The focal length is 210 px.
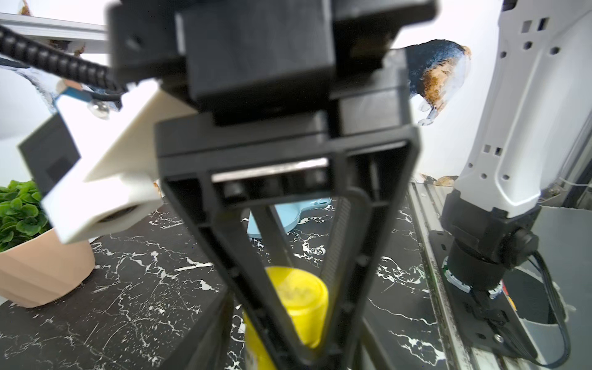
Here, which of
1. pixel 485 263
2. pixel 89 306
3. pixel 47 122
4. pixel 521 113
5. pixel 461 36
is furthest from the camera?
pixel 461 36

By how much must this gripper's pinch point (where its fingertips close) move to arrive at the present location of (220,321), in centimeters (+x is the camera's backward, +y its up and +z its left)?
(2.1, 0.3, 2.5)

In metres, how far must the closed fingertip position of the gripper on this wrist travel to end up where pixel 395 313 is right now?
0.279

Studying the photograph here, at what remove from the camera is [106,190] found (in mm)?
76

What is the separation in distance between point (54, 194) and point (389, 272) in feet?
1.316

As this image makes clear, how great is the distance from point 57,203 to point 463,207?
1.198ft

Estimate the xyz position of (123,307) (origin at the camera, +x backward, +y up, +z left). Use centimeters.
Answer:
(-34.1, -19.6, 27.3)

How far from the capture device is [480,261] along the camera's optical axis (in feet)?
0.918

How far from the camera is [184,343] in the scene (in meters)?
0.062

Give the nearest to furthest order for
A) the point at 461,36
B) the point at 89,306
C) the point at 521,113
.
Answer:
1. the point at 521,113
2. the point at 89,306
3. the point at 461,36

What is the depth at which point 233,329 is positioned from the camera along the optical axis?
0.294 meters

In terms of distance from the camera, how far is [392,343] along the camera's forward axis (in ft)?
0.210

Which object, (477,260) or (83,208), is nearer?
(83,208)

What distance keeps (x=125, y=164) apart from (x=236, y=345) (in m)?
0.291

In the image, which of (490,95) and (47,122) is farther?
(490,95)

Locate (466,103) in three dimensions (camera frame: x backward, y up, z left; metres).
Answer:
(-0.477, 0.167, -0.408)

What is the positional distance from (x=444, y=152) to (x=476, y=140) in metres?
0.343

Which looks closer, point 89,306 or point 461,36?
point 89,306

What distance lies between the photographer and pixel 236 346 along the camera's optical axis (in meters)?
0.274

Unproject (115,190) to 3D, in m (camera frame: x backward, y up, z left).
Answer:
(-0.077, -0.004, 0.065)

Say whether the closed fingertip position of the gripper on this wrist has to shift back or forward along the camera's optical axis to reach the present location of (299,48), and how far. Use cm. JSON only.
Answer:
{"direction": "back", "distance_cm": 5.5}

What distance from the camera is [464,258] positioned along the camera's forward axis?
293 mm

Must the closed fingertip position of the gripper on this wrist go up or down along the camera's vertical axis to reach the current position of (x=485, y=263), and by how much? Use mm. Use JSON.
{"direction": "down", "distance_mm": 54}

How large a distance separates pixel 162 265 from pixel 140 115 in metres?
0.435

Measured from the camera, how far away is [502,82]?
0.667ft

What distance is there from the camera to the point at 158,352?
27.9 cm

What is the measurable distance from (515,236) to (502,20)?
21.6 centimetres
